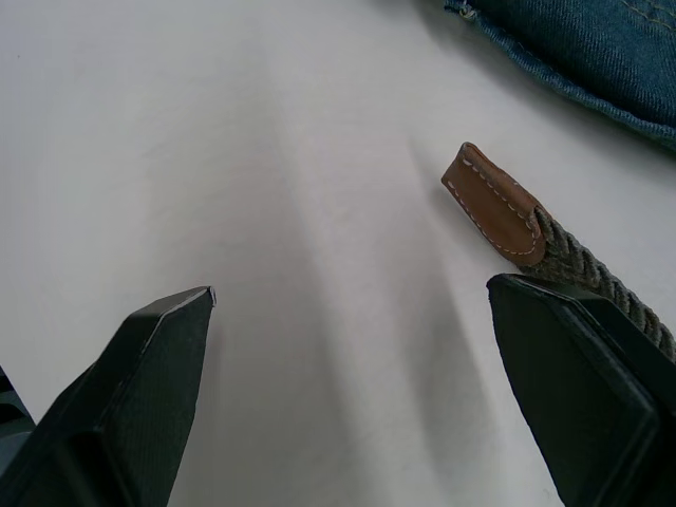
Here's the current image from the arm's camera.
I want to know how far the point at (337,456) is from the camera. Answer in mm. The camera is 113 mm from the point at (337,456).
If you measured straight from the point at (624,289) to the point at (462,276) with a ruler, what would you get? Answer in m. Approximately 0.045 m.
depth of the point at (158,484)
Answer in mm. Looks like 69 mm.
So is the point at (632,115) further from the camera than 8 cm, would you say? yes
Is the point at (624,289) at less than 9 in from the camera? yes
